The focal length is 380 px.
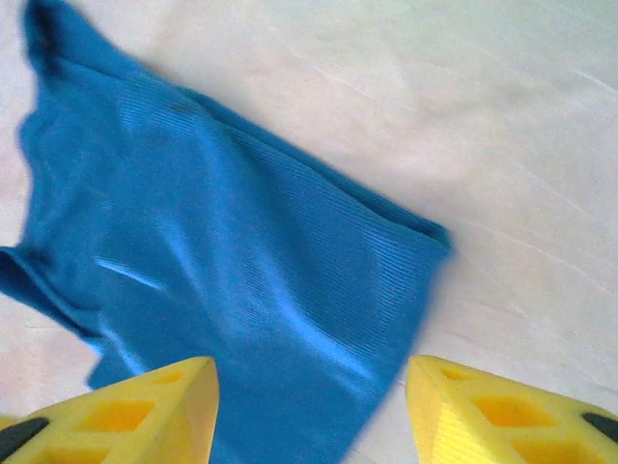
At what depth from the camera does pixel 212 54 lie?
0.204m

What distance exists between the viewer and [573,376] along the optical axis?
0.467 feet

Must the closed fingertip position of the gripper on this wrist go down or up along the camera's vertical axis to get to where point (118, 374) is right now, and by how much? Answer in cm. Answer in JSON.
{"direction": "down", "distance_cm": 6.7}

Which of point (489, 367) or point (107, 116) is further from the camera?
point (107, 116)

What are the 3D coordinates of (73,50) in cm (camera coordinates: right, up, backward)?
(-16.2, 12.8, -26.4)

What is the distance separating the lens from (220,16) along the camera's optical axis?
0.198 metres

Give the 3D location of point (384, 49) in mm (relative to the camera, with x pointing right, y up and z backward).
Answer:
(34, 77, -158)

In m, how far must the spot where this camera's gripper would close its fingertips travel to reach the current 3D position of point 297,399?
0.128

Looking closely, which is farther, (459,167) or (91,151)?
(91,151)

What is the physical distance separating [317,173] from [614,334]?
0.430ft

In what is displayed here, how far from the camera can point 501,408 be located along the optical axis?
7.0 centimetres

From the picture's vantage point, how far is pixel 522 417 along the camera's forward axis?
68 millimetres

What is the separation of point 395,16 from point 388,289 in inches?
4.48

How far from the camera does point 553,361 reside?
0.145 metres

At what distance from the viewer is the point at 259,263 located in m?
0.198

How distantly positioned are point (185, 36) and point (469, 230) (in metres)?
0.183

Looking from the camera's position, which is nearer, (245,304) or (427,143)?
(427,143)

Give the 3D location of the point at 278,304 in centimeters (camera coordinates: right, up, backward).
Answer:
(-1.3, -3.6, -19.4)

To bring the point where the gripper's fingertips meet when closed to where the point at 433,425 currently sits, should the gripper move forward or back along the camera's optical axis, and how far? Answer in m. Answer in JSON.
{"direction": "back", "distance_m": 0.019}

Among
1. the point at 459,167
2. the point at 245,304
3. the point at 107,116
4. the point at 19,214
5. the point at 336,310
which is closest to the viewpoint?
the point at 459,167

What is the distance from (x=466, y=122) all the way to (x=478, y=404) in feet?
0.369

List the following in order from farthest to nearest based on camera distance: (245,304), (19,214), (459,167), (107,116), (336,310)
(19,214), (107,116), (245,304), (336,310), (459,167)

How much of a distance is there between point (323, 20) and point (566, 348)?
0.168 meters

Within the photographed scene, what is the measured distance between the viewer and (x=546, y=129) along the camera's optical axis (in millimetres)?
134

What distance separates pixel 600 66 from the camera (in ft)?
0.405

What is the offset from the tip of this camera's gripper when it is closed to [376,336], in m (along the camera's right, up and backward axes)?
(0.032, -0.013, -0.082)

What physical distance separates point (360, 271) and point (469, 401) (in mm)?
106
